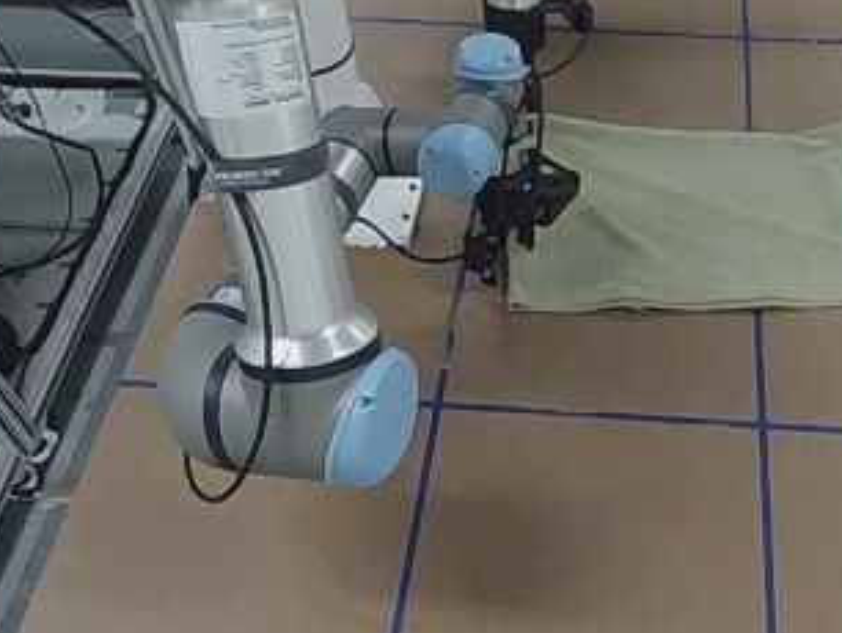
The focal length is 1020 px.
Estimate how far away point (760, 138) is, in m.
1.51
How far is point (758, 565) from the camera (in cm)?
112.1
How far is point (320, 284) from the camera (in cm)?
77.2
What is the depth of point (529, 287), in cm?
134.6
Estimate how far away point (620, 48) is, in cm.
168.3
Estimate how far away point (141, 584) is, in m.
1.11
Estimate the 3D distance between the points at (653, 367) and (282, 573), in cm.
51.3
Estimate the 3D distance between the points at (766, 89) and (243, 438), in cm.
113.0
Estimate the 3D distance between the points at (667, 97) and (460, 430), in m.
0.70
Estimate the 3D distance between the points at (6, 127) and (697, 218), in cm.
210.6
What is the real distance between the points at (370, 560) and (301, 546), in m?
0.08
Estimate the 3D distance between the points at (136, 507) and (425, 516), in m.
0.33
